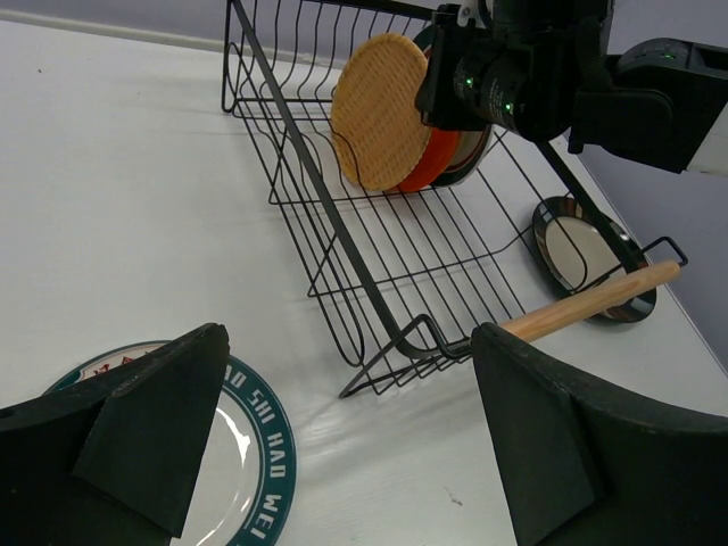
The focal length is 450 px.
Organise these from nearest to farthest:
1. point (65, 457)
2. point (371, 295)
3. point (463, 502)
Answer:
point (65, 457) < point (371, 295) < point (463, 502)

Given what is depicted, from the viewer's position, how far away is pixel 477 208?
25.39 inches

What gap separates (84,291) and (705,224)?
0.878m

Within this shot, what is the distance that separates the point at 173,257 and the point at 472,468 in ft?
1.172

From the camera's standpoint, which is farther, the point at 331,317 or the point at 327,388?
the point at 331,317

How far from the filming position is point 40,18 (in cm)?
52.6

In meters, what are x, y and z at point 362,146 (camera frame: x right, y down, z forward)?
(-0.006, -0.165, 0.552)

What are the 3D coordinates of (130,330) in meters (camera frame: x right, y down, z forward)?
(-0.204, 0.044, 0.379)

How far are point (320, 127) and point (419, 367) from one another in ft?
1.159

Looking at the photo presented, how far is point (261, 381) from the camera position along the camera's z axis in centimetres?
37.8

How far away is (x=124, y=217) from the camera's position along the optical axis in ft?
1.416

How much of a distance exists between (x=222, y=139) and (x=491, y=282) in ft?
1.248

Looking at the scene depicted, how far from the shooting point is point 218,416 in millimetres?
370

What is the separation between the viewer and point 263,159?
0.539m

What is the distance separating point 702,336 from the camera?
0.704m

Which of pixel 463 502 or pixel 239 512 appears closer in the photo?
pixel 239 512

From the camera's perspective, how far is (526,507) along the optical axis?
0.104m
